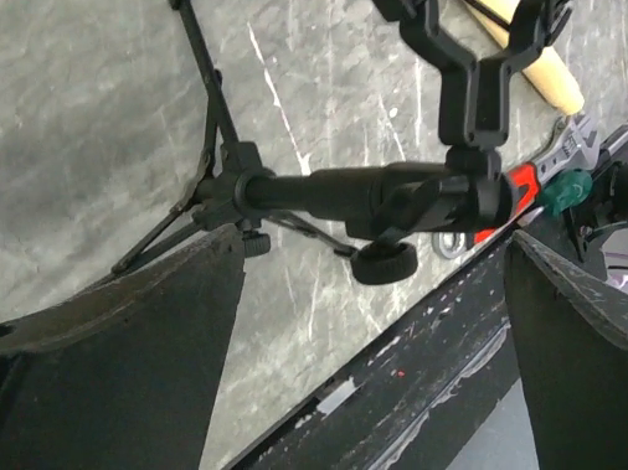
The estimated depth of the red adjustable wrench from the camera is 20 inches.
